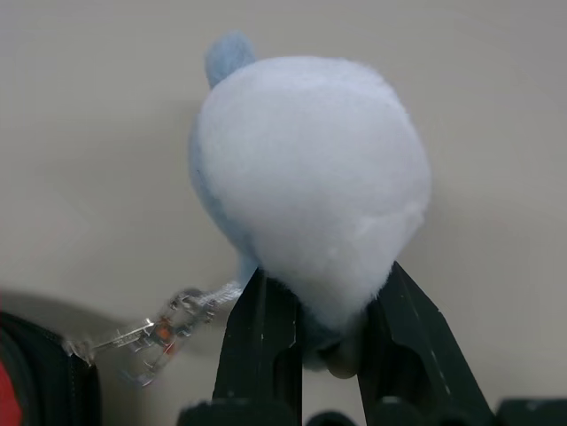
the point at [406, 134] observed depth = 7cm
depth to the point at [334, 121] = 6cm
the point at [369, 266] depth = 6cm
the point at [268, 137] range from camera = 6cm
